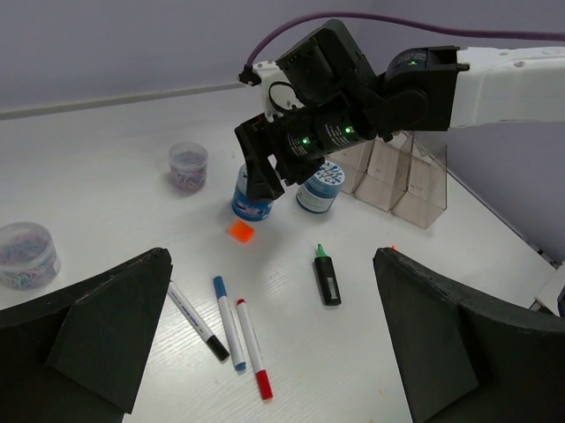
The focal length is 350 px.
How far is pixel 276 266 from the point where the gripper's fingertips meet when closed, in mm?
359

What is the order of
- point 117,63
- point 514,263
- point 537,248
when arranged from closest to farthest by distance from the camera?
point 117,63 < point 514,263 < point 537,248

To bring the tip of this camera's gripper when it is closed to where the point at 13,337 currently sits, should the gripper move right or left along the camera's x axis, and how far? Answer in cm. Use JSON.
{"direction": "left", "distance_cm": 4.7}

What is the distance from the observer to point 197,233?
0.50 metres

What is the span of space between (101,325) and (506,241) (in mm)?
783

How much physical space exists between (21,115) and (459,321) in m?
0.69

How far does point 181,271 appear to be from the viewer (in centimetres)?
45.6

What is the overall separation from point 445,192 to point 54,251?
2.025 feet

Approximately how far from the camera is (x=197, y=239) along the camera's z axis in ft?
1.62

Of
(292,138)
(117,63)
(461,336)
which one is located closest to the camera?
(461,336)

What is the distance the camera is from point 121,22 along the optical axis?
571mm

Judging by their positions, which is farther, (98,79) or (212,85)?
(212,85)

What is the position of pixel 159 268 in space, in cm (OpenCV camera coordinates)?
(-5.1, 2.1, 14.0)

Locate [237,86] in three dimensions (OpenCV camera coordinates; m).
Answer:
(-0.109, -0.295, 0.781)

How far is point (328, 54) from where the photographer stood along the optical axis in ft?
1.05

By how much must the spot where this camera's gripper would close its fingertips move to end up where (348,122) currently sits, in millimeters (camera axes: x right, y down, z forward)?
(69, -110, 194)

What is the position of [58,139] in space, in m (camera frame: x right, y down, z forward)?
(-0.354, -0.121, 0.534)

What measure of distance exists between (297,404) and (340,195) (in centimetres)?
36.7

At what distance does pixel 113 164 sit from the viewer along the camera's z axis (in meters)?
0.54

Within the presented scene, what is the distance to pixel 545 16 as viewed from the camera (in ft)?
2.05

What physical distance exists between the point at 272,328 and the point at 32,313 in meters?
0.39

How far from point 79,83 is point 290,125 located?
0.44 m

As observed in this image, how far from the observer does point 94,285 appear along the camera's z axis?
99 mm

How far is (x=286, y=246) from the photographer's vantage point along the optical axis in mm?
532

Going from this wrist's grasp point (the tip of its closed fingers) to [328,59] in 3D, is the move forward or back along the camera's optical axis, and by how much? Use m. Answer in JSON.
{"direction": "forward", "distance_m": 0.175}

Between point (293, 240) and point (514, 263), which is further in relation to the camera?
point (514, 263)

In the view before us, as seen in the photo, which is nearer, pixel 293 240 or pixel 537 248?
pixel 293 240
